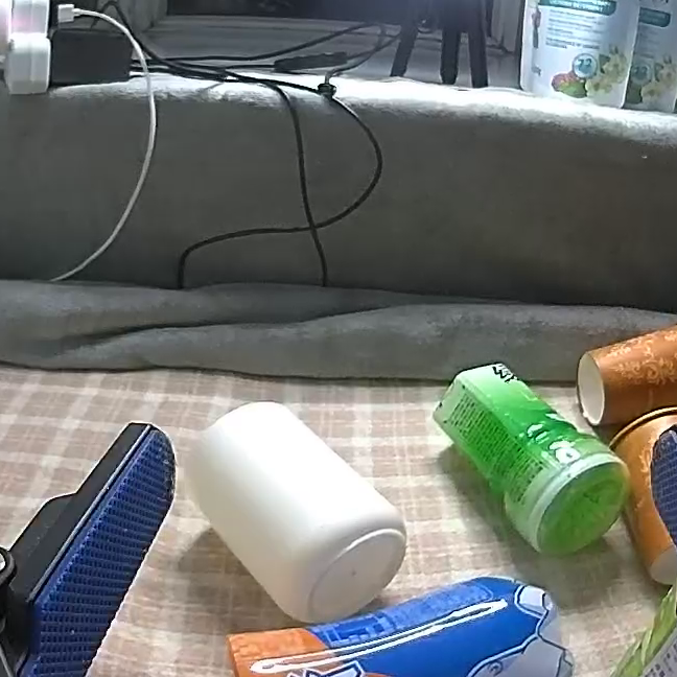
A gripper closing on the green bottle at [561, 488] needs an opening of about 54 millimetres.
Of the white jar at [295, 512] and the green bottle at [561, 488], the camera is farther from the green bottle.
